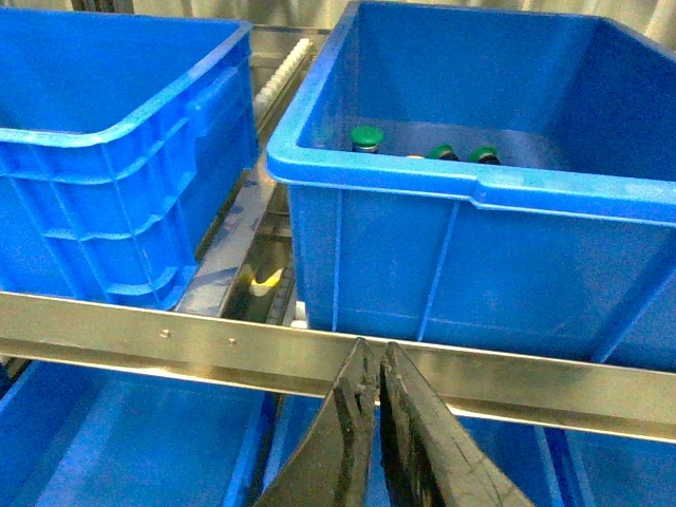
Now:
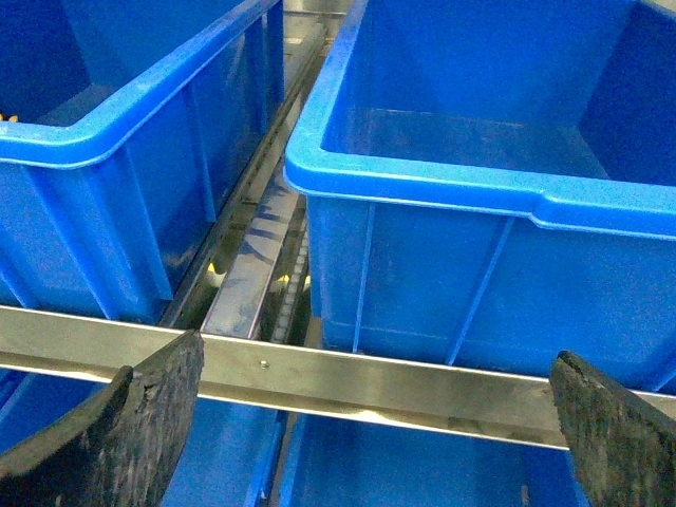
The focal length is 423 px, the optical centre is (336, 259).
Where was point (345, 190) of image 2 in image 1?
[315, 179]
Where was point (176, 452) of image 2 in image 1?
on the gripper
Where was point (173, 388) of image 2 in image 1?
on the gripper
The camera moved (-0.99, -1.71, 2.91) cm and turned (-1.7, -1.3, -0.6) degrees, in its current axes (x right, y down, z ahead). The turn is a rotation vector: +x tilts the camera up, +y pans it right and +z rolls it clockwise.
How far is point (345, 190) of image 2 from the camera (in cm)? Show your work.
In image 1: (315, 179)
Lens distortion: small
Without the rotation = (315, 179) rotated by (1.7, 1.3, 0.6) degrees = (325, 166)
Parallax in y = 166 - 190 = -24 px
Pixels from centre = 166 - 259 = -93 px
Depth = (focal length × move down - pixels from centre × move ahead) / parallax = (423 × (-1.71) - (-93) × 2.91) / (-24) = (-723.33 - (-270.63)) / (-24) = -452.7 / (-24) = 18.9 cm
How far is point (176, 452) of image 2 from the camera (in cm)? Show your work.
In image 1: it moves with the camera, so can't triangulate
Depth ≈ 8.3 cm
